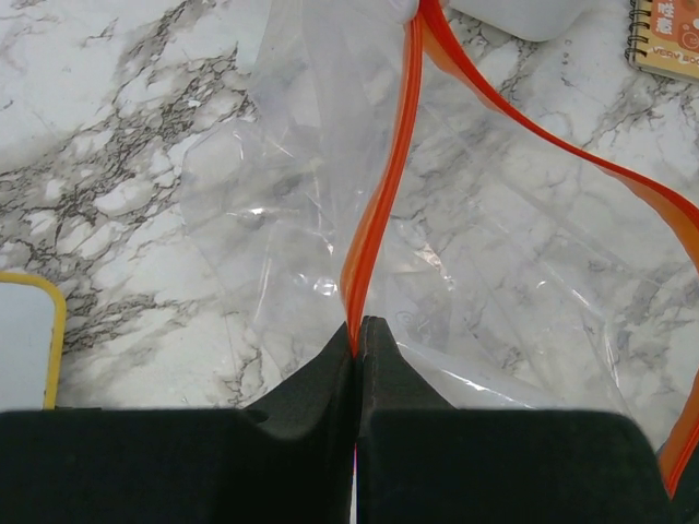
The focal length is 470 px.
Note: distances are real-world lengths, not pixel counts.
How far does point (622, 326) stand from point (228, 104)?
328 millimetres

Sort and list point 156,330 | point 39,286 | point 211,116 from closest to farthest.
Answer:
point 39,286, point 156,330, point 211,116

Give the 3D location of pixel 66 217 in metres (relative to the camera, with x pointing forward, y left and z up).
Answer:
(0.336, 0.192, 0.030)

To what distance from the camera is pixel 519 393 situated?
1.034 ft

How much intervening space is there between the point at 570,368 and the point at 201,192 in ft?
0.94

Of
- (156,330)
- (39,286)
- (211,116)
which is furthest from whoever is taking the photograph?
(211,116)

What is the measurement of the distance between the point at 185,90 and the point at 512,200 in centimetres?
25.4

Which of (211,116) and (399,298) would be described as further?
(211,116)

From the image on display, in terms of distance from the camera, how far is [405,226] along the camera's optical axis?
338 millimetres

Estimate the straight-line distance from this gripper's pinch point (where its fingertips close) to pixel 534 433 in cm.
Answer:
11.7

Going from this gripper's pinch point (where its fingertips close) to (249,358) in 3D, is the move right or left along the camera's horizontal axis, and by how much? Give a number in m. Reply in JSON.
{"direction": "left", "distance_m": 0.070}

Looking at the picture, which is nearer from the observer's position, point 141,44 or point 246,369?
point 246,369

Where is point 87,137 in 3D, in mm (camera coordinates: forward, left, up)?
(348, 184, 88)

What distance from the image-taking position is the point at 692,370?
0.32 metres

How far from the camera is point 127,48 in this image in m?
0.36

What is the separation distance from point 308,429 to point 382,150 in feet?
1.00

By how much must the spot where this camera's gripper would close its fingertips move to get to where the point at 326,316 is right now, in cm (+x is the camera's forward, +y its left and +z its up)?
(17.6, 2.0, -1.6)

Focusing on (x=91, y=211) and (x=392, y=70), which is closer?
(x=91, y=211)

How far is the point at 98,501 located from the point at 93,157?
0.36 meters

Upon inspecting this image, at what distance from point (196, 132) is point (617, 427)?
0.36 metres

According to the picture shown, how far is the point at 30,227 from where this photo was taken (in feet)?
1.10

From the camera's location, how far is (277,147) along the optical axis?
348 millimetres

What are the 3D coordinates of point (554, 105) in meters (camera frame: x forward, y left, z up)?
(0.358, -0.160, 0.122)

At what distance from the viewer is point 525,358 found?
320 millimetres

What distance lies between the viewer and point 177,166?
0.34 metres

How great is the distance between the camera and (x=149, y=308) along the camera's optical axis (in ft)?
1.06

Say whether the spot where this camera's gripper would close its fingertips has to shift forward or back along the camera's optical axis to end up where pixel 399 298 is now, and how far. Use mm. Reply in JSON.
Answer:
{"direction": "forward", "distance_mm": 178}
